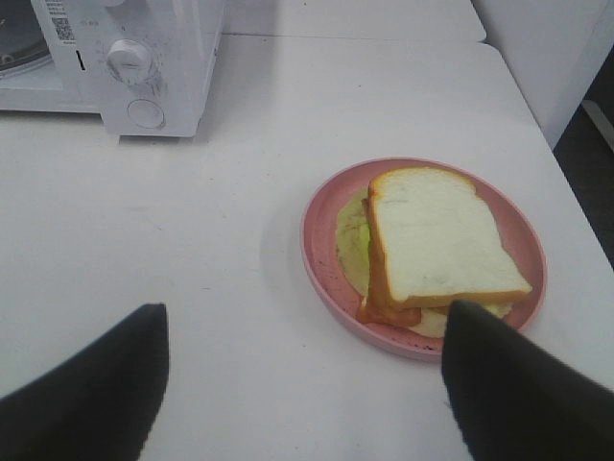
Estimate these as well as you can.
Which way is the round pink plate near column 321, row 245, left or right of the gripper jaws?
Right!
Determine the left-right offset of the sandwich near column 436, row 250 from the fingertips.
About 4.2 inches to the right.
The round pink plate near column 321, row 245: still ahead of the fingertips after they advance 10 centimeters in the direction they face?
Yes
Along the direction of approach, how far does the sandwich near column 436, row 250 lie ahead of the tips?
9.5 inches more.
